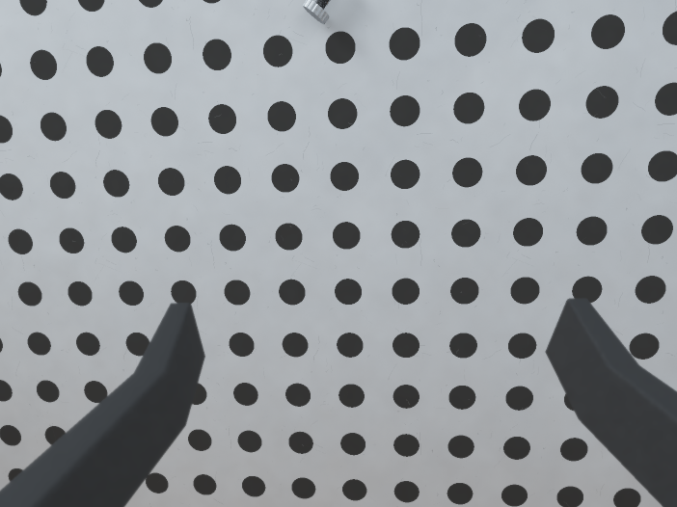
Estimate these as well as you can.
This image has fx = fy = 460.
The z-distance from the camera to the bolt at (x=318, y=7) is 315 mm.
Looking through the camera, the spot at (x=259, y=309) is about 385 mm away.
The picture puts the spot at (x=394, y=232) at a depth of 361 mm.
The depth of the spot at (x=428, y=207) is 354 mm.
The camera is separated from the spot at (x=197, y=445) by 419 mm.
The distance from the camera to the spot at (x=587, y=85) is 326 mm.
From the viewpoint of this photo, the spot at (x=670, y=106) is 324 mm away.
